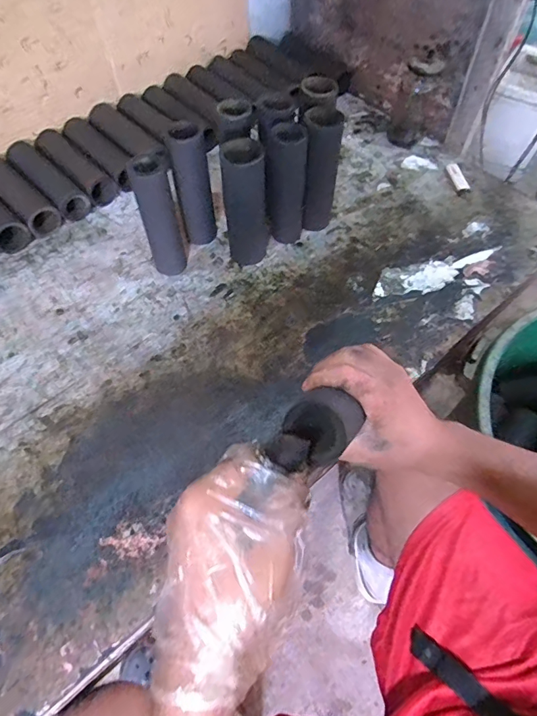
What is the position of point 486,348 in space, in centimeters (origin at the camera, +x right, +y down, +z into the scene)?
(31.2, -1.4, 62.8)

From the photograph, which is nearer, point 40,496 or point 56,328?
point 40,496

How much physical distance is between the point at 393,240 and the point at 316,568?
0.688 meters

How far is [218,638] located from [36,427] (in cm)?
41.6

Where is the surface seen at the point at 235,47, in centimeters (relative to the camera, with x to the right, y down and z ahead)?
(-6.7, -63.9, 90.6)

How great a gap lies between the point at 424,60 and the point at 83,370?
0.707 m

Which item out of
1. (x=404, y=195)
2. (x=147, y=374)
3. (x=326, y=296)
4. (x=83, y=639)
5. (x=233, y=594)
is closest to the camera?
(x=233, y=594)

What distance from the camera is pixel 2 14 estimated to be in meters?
0.631

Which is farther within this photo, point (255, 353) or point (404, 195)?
point (404, 195)

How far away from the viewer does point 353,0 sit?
0.792m

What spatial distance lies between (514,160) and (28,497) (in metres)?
1.169

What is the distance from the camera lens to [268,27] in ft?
3.021

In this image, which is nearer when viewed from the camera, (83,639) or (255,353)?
(83,639)

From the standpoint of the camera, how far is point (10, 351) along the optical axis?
0.603 metres

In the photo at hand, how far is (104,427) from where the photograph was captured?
0.540 m

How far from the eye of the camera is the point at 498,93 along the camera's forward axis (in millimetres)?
940

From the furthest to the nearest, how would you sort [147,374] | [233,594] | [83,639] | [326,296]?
[326,296] > [147,374] > [83,639] > [233,594]

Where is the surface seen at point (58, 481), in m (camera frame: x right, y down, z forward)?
(-0.239, 0.141, 0.501)

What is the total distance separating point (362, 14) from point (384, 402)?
0.796 metres

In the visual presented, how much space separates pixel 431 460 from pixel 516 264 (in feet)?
1.540

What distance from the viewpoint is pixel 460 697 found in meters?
0.419

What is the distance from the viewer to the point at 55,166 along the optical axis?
0.738 m

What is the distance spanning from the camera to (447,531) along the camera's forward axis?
1.707ft
